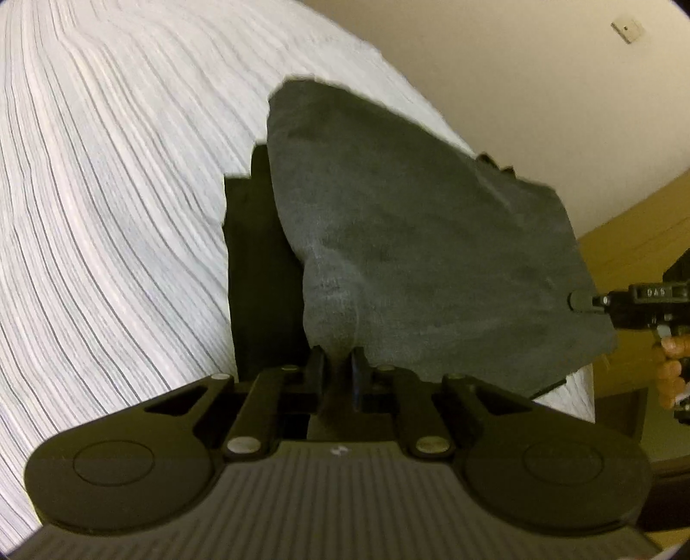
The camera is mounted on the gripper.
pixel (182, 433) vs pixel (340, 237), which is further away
Pixel (340, 237), it's more distant.
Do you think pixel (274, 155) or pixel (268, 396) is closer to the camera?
pixel (268, 396)
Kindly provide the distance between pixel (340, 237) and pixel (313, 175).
Somewhere around 4.3 centimeters.
